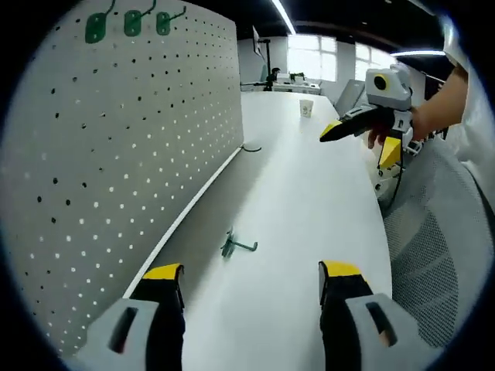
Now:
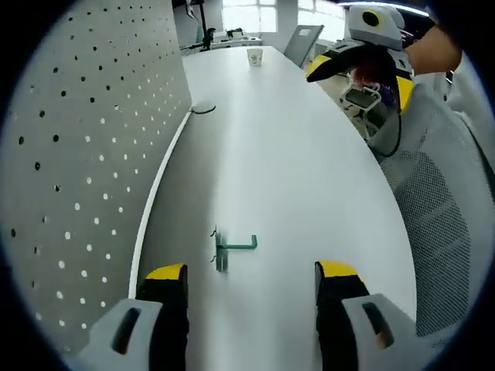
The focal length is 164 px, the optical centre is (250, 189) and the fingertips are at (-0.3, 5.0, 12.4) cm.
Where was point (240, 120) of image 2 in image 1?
[277, 163]
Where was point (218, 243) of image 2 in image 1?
[229, 239]
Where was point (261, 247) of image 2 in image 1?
[260, 250]
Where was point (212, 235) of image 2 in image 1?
[227, 233]
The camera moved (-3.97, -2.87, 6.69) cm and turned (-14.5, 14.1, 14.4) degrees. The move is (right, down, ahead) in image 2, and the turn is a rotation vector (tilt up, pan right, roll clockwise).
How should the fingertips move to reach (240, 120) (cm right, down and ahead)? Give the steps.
Match in image 1: (277, 163)
Lens distortion: small
Without the rotation = (277, 163) rotated by (14.5, -14.1, -14.4) degrees = (224, 117)
Parallax in x = 224 − 240 = -16 px
Pixels from centre = 224 − 250 = -26 px
Depth = (focal length × move right − pixels from centre × move ahead) / parallax = (164 × (-3.97) − (-26) × 6.69) / (-16) = (-651.08 − (-173.94)) / (-16) = -477.14 / (-16) = 29.8 cm
Right of the camera ≈ -1.8 cm
Down from the camera ≈ -13.2 cm
Offset = (right, down, depth) − fingertips = (-1.8, -13.2, 29.8) − (-0.3, 5.0, 12.4) = (-1.5, -18.2, 17.4) cm
Between the fingers? no
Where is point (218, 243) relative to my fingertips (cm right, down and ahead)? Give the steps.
Match in image 1: (229, 239)
Lens distortion: small
Without the rotation = (229, 239) rotated by (14.5, -14.1, -14.4) degrees = (196, 206)
Parallax in y = 206 − 243 = -37 px
Pixels from centre = 206 − 189 = 17 px
Depth = (focal length × move down − pixels from centre × move ahead) / parallax = (164 × (-2.87) − 17 × 6.69) / (-37) = (-470.68 − 113.73) / (-37) = -584.41 / (-37) = 15.8 cm
Right of the camera ≈ -3.2 cm
Down from the camera ≈ 5.6 cm
Offset = (right, down, depth) − fingertips = (-3.2, 5.6, 15.8) − (-0.3, 5.0, 12.4) = (-2.9, 0.6, 3.4) cm
Between the fingers? no
